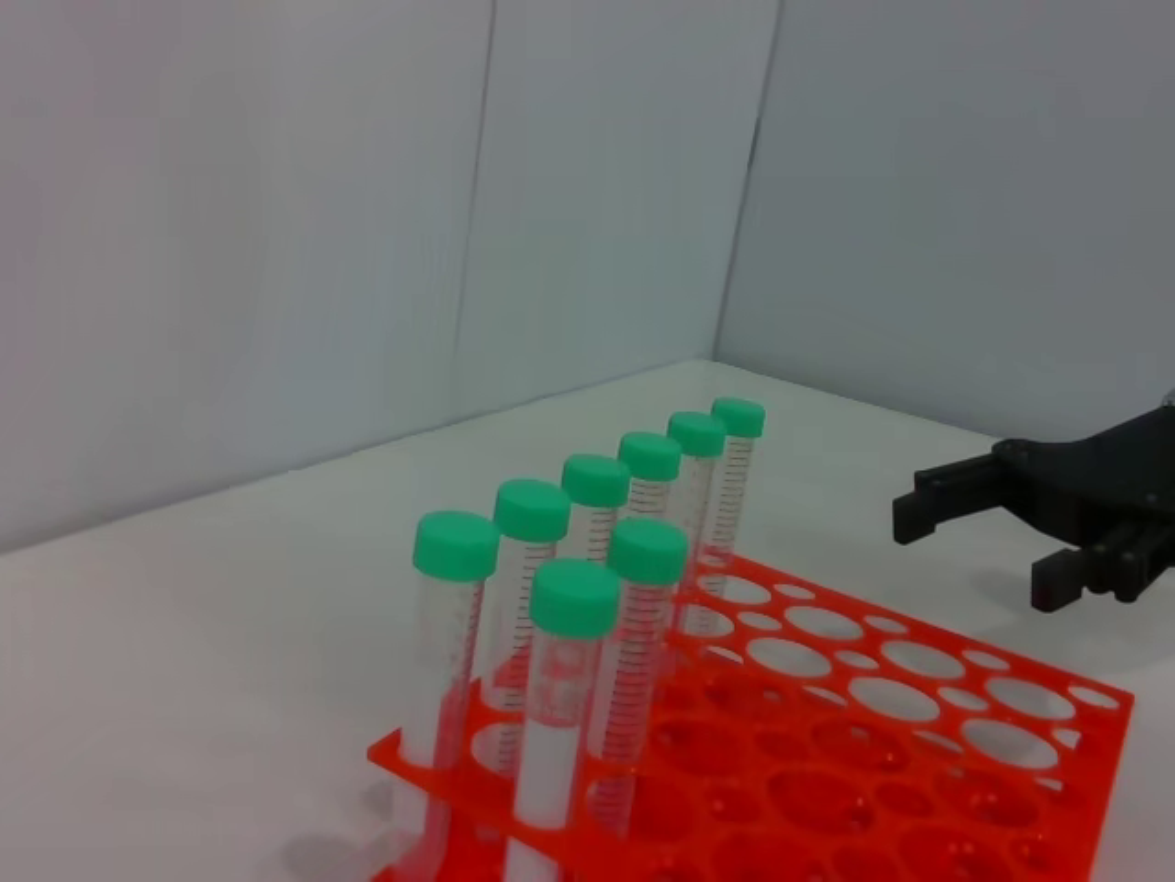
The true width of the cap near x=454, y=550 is 2.1 centimeters.
